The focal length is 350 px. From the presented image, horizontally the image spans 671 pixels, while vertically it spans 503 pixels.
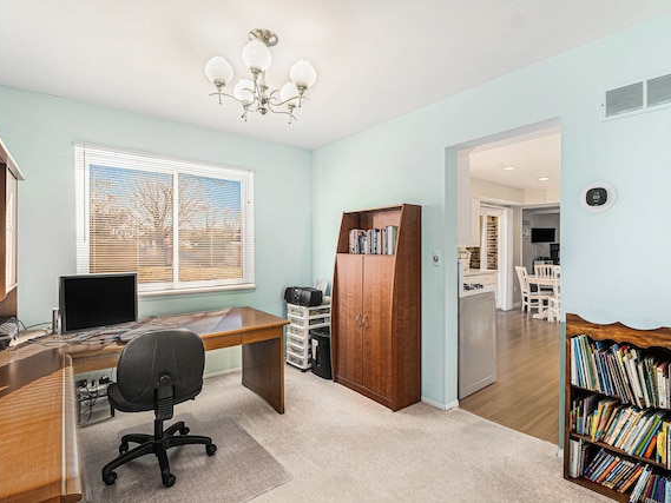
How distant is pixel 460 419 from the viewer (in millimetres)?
2809

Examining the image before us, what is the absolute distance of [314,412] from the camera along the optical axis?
289cm

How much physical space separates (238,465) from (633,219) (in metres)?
2.80

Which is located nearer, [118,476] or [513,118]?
[118,476]

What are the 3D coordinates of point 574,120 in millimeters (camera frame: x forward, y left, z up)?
(2240, -1525, 835)

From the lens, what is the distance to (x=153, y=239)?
131 inches

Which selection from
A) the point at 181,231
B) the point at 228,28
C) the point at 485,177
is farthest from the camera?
the point at 485,177

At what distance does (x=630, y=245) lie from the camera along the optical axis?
2.05m

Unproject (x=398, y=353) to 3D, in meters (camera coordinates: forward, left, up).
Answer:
(2.99, -0.53, -0.88)

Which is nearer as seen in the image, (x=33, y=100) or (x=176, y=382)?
(x=176, y=382)

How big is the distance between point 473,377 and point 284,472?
2021mm

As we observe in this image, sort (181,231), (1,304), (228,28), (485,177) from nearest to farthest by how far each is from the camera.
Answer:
(228,28)
(1,304)
(181,231)
(485,177)

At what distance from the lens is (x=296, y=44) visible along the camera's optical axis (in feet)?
6.96

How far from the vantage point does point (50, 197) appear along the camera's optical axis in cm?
280

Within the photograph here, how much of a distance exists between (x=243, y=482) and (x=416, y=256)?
2113mm

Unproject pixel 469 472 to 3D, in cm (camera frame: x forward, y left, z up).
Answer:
(213, -82, -135)

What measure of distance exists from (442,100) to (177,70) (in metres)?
2.08

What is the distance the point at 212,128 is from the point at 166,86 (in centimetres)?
96

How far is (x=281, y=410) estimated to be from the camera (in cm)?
287

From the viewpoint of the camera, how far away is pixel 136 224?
127 inches

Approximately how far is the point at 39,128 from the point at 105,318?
1.61 m

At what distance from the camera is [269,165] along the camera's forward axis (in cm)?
407
